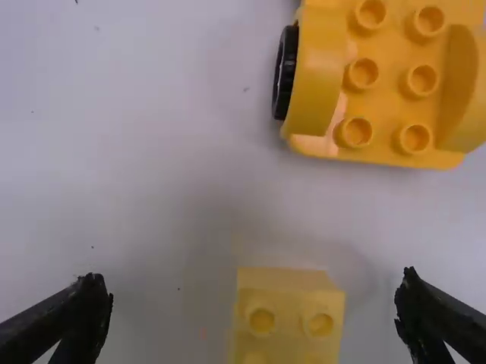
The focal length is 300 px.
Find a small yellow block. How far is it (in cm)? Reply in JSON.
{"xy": [288, 307], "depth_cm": 8.4}
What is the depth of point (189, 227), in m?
0.104
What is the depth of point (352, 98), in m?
0.083
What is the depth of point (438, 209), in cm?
10.6
